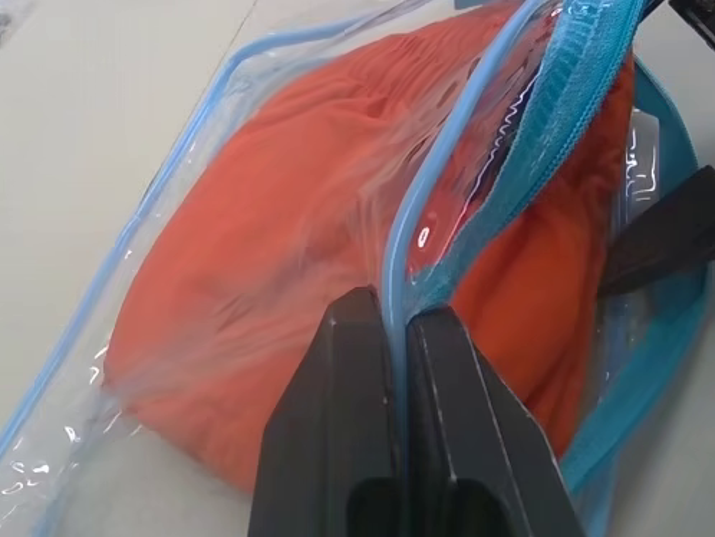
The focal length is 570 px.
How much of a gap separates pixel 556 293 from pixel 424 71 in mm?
89

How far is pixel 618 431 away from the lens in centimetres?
14.7

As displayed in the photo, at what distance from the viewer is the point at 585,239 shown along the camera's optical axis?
147 millimetres

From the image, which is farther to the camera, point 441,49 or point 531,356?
point 441,49

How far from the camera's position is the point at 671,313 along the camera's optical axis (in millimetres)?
160

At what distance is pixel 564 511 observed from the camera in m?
0.059

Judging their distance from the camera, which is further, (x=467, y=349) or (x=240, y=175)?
(x=240, y=175)

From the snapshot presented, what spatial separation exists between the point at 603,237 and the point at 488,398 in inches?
4.04

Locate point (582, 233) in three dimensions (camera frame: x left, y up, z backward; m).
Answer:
(-0.058, 0.009, -0.147)

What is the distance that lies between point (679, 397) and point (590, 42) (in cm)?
10.1

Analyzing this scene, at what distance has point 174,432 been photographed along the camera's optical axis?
177 millimetres

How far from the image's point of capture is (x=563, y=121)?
0.104 meters

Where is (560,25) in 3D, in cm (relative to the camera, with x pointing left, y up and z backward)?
(-3.9, 4.7, -10.9)

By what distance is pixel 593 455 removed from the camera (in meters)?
0.145

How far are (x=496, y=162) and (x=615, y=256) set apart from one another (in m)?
0.069

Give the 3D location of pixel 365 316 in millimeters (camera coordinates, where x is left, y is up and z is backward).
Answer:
(-1, -7, -78)

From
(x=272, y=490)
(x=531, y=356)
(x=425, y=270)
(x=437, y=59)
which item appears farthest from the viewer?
(x=437, y=59)

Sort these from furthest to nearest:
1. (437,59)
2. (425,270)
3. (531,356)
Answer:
1. (437,59)
2. (531,356)
3. (425,270)

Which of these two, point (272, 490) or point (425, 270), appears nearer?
point (272, 490)

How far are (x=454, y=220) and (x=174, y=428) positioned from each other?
12.3cm

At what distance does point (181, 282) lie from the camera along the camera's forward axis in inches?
7.56

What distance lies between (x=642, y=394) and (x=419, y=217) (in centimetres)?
9.5

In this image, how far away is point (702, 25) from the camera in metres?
0.145
